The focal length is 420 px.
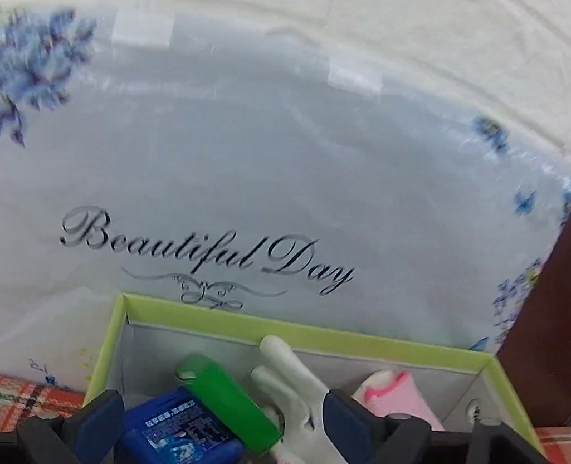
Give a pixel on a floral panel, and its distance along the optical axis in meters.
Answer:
(201, 169), 0.209 meters

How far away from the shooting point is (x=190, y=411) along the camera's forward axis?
0.208 metres

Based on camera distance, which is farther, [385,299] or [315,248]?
[385,299]

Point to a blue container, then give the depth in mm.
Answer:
(181, 453), 183 mm

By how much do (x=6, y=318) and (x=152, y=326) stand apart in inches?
4.17

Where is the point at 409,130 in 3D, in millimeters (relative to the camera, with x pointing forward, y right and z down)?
(216, 68, -56)

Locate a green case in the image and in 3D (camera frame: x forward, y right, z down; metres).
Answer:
[234,406], at (0.206, -0.026, 0.093)

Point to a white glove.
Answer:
(300,392)

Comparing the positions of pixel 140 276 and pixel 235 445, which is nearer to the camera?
pixel 235 445

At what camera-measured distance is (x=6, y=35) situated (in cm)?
16.1

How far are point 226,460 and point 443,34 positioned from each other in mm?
272

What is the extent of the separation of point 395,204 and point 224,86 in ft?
0.373

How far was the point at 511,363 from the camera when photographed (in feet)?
1.021

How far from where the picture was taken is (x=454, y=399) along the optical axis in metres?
0.297

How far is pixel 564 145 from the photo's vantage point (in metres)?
0.257

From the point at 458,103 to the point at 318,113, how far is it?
8.6 centimetres

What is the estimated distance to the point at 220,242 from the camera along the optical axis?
22.8 centimetres

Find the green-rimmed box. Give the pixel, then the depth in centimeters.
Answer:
(340, 336), 25.8 centimeters

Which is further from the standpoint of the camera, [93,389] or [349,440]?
[93,389]

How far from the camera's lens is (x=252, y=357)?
0.256 meters

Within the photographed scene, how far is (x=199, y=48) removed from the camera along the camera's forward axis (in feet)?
0.604

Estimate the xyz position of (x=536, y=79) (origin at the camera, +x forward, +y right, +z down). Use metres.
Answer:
(0.233, 0.174, -0.109)
